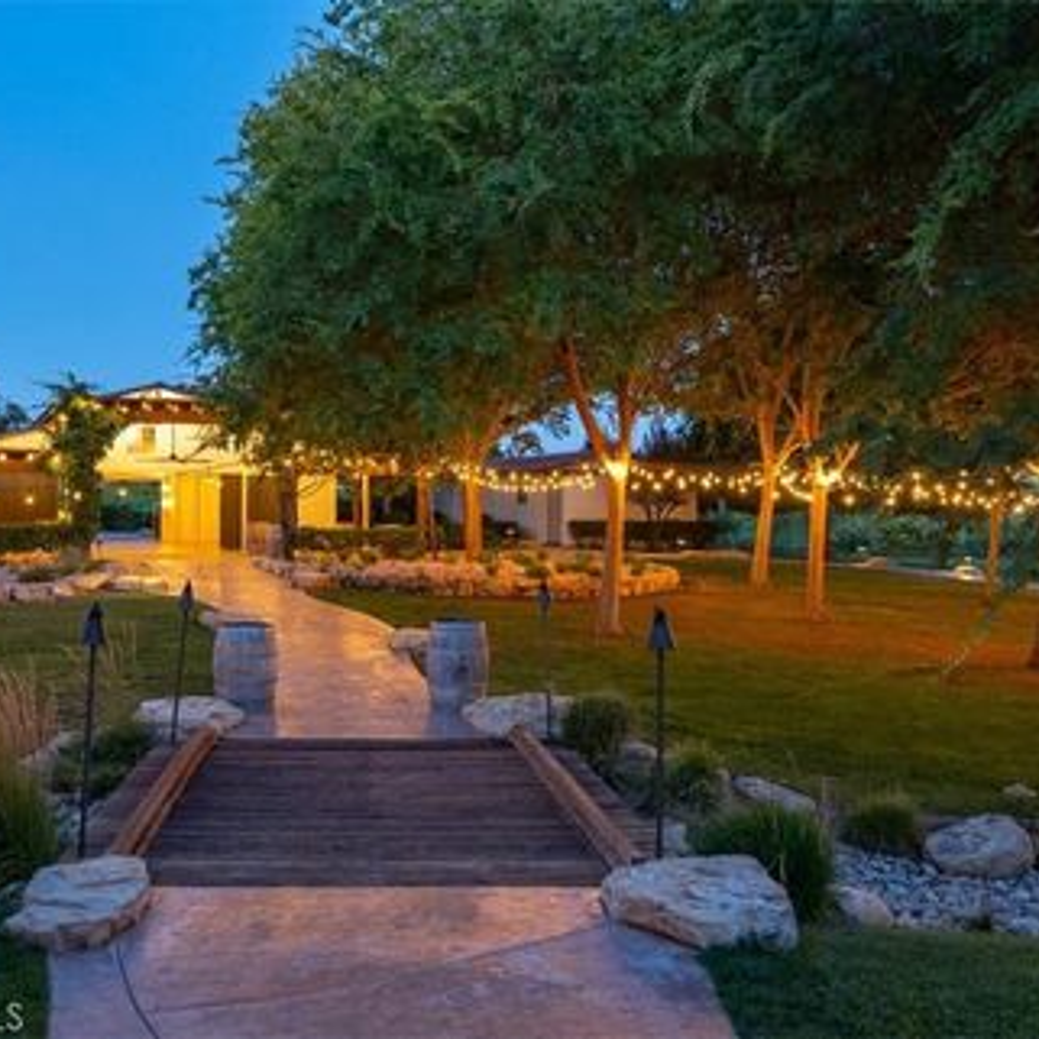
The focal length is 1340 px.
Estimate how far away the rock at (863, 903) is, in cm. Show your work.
Opposite edges: (834, 901), (891, 911)
Physical span ≈ 28.8 cm
Span in the image = √((891 - 834)² + (911 - 901)²) = 58 px
Depth = focal length × physical span / span in the image = 1340 × 28.8 / 58 = 665.4 cm
